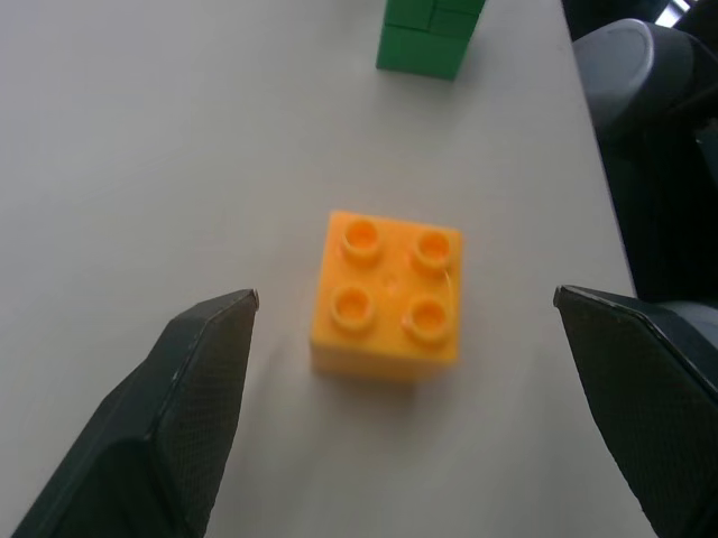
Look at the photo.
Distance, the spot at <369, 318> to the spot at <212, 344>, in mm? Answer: Roughly 36 mm.
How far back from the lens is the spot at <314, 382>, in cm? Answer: 12.0 cm, roughly.
